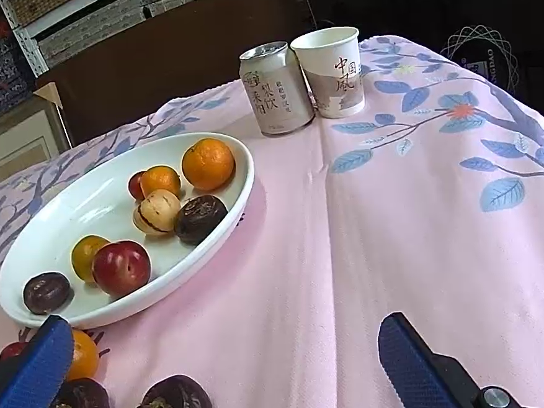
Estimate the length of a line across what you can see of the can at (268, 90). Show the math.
Actual size ≈ 6.1 cm
Opposite edges: (249, 98), (304, 78)
Apparent size = √((304 − 249)² + (98 − 78)²) = 59 px
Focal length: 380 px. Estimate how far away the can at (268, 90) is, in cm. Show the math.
Depth = focal length × actual size / apparent size = 380 × 6.1 / 59 = 39.3 cm
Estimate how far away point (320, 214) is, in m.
0.271
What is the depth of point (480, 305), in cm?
15.6
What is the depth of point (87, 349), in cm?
21.5
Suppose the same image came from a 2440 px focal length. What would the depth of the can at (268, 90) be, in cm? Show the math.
Depth = focal length × actual size / apparent size = 2440 × 6.1 / 59 = 252.3 cm
